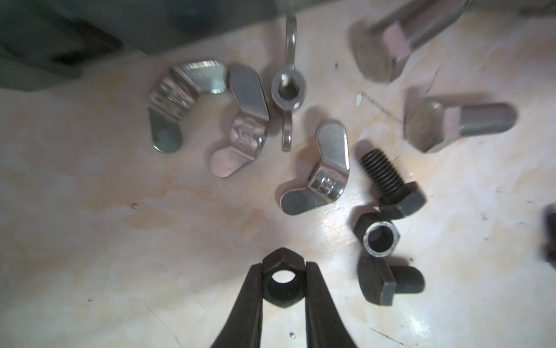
Looking at this photo, is point [263, 226] or point [237, 136] farther from where the picture was taken? Point [263, 226]
What's the camera's distance to the black hex nut at [282, 284]? 3.6 inches
Please compute the straight-line distance between point [66, 226] and the black hex nut at [282, 284]. 5.1 inches
How far is point [66, 226] from me, looking through this camera? 4.4 inches
How far into the scene is point [132, 196], counting from the camera? 4.4 inches
please estimate depth for point [335, 209] 4.5 inches
So how far away from us is point [199, 140] in this picture? 4.2 inches
